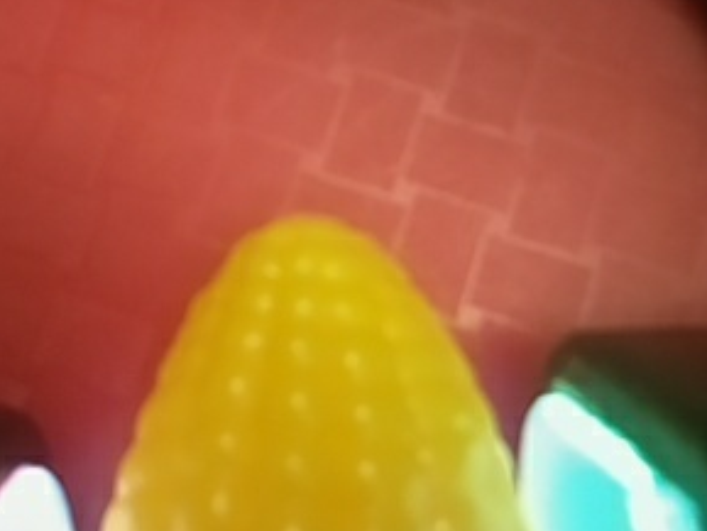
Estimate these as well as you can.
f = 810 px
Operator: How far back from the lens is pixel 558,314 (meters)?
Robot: 0.068
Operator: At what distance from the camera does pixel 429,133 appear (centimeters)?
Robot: 6.8
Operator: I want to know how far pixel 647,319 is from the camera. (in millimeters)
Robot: 69
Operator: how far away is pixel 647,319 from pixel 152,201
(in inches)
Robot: 1.7
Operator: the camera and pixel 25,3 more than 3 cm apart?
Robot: yes
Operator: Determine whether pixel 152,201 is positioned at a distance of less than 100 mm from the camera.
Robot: yes
